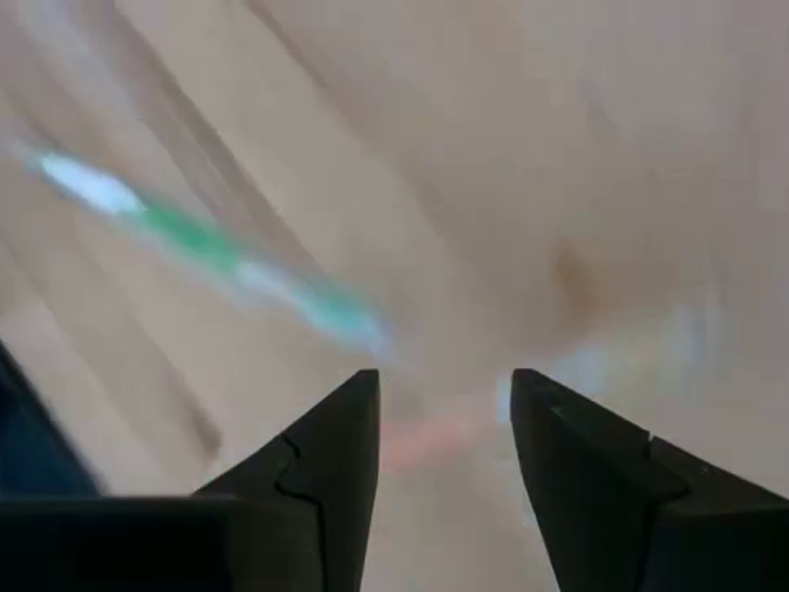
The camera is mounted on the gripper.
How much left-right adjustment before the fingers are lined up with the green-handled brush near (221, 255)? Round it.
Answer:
8 cm left, approximately.
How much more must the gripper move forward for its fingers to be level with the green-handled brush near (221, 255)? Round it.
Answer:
12 cm along the approach axis.
